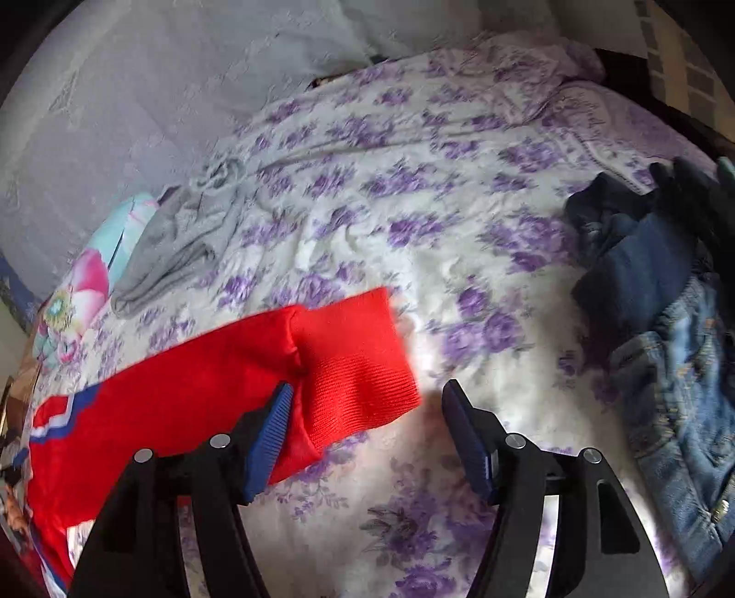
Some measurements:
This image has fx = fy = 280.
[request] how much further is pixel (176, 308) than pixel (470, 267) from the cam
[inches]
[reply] The depth offset of pixel (176, 308) relative to pixel (470, 267) is 3.3 in.
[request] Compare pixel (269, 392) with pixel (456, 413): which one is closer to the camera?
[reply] Measured from the camera, the closer of pixel (269, 392) and pixel (456, 413) is pixel (456, 413).
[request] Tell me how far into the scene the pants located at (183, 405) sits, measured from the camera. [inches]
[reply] The picture puts the pants located at (183, 405) at a depth of 5.8 in.
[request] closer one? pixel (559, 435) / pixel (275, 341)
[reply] Of the two, pixel (559, 435) and pixel (275, 341), the one nearest the camera is pixel (559, 435).
